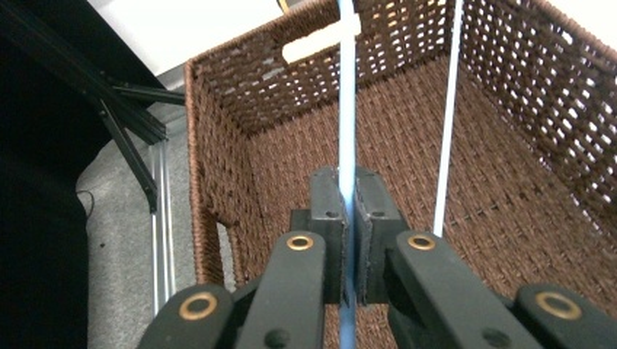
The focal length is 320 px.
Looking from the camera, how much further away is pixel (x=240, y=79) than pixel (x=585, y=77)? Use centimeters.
12.1
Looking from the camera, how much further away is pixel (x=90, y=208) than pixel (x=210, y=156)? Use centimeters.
91.6
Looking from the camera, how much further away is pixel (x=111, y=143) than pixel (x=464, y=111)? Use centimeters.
99.3
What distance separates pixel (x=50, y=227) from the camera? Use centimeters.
97.0
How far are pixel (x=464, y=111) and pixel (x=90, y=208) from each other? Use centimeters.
130.6
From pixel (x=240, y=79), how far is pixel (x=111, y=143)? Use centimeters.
124.1
